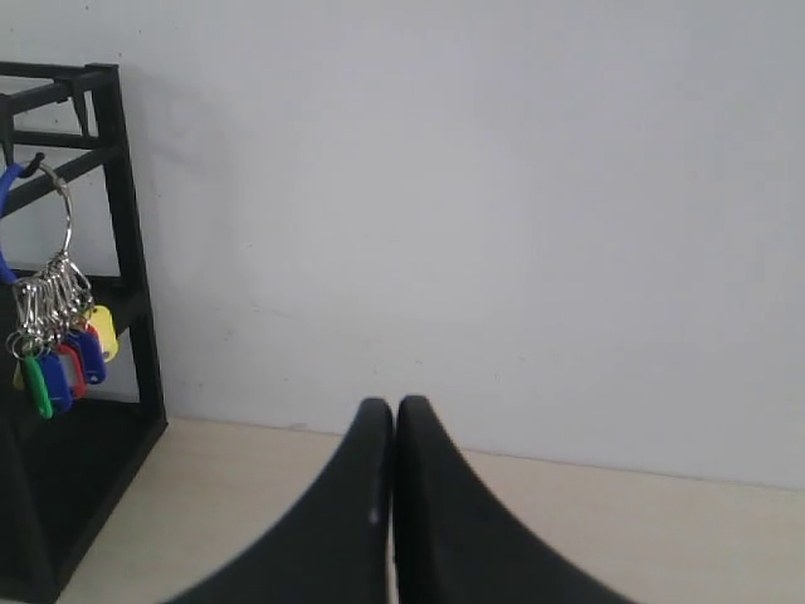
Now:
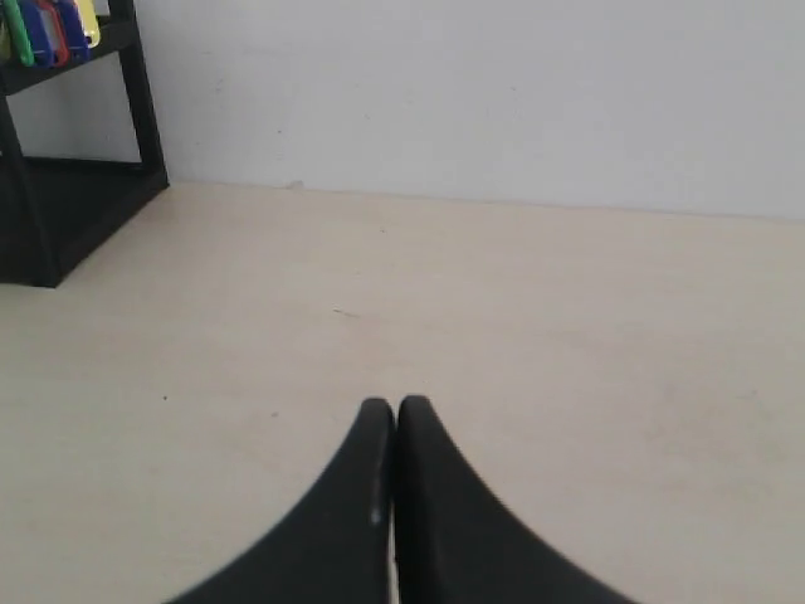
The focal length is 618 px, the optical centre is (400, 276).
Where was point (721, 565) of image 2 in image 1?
out of view
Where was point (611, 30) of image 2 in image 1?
[620, 316]
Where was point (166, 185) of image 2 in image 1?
[165, 425]
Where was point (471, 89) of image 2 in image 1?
[481, 355]
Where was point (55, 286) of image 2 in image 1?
[56, 603]
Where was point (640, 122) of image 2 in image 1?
[649, 393]
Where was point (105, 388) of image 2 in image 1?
out of view
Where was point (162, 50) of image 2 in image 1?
[172, 305]
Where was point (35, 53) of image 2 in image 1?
[53, 402]
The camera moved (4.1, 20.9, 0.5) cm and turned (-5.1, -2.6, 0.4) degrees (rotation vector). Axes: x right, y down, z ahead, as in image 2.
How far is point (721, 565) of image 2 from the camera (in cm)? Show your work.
Same point in image 1: out of view, so can't triangulate
Depth by eye ≈ 30.2 cm
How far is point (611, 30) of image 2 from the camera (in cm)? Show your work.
Same point in image 1: (620, 316)
Lens distortion: small
Without the rotation = (620, 316) rotated by (5.1, 2.6, -0.4) degrees = (652, 259)
Disparity in y = 259 − 30 = 229 px
Pixels from centre = 259 − 276 = -17 px
Depth = (focal length × move down − pixels from centre × move ahead) ÷ disparity = (618 × 20.9 − (-17) × 0.5) ÷ 229 = (12916.2 − (-8.5)) ÷ 229 = 12924.7 ÷ 229 = 56.4 cm
